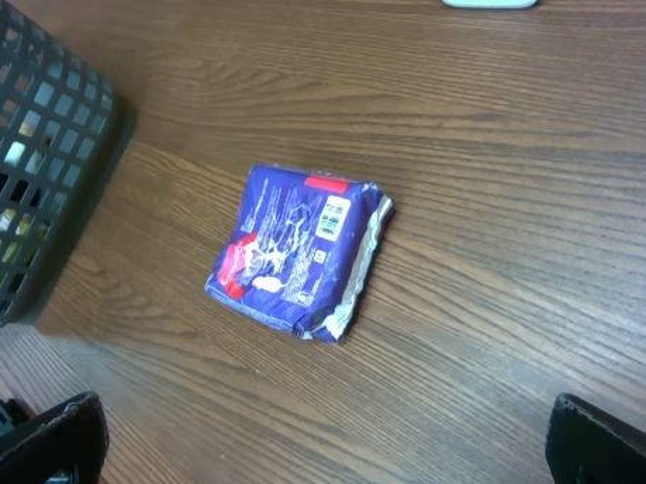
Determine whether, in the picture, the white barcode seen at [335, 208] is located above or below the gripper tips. above
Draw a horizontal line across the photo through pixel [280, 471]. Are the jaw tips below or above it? above
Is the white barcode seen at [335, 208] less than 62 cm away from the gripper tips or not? yes
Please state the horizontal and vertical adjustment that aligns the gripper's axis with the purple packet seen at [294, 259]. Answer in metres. left 0.024; down 0.083
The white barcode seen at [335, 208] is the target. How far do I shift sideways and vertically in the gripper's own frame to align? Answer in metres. right 0.007; down 0.045
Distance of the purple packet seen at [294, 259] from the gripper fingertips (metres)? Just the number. 0.264
